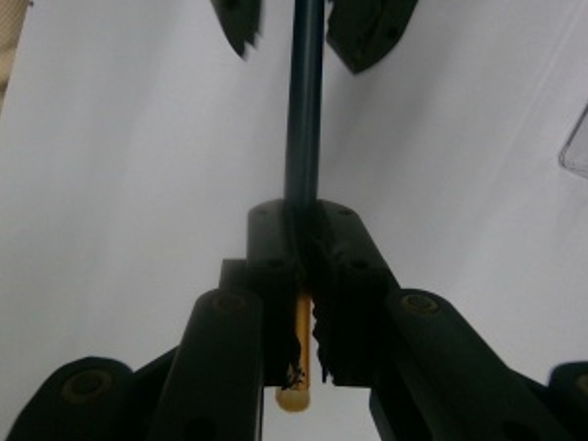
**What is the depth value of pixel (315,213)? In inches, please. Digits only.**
4.1

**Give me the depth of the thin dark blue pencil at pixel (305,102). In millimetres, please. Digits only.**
95

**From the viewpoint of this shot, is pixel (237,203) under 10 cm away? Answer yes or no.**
No

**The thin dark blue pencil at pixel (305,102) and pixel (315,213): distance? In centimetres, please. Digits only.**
2.7

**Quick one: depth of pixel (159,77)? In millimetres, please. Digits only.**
217

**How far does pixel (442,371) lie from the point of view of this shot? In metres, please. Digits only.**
0.058

